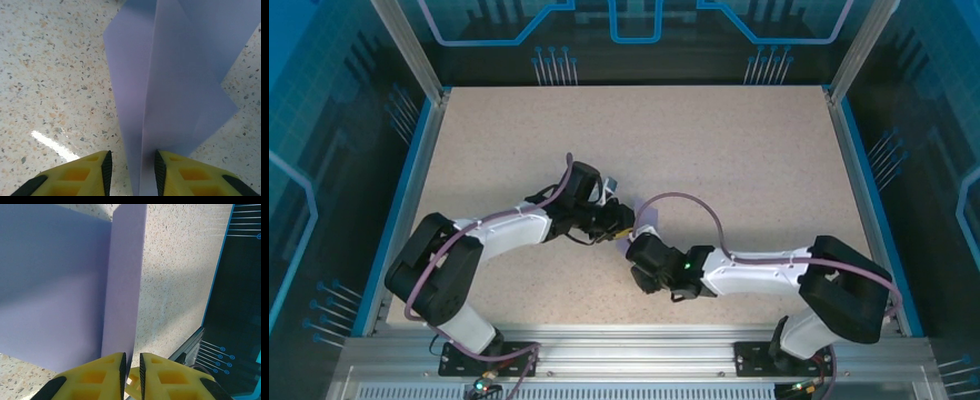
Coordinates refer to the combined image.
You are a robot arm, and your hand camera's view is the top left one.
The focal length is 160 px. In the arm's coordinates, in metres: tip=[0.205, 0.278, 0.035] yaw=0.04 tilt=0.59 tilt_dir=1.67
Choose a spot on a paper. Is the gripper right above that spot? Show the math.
Paper: at (183, 81)
Where the gripper would land: (134, 150)
Offset right in the picture ≈ 0.037 m
Offset up in the picture ≈ 0.052 m
Picture right, in the arm's axes = (cos(yaw), sin(yaw)) = (cos(0.04), sin(0.04)) = (0.999, 0.040)
Picture up, in the arm's axes = (-sin(yaw), cos(yaw)) = (-0.040, 0.999)
Move = offset right * picture right + offset up * picture up = 0.037 * (0.999, 0.040) + 0.052 * (-0.040, 0.999) = (0.035, 0.053) m
New position = tip + move = (0.205, 0.278) + (0.035, 0.053) = (0.240, 0.331) m
Length of the move = sqrt(0.035^2 + 0.053^2) = 0.064 m
Lined up (within 0.02 m)? 0.064 >= 0.02, so no
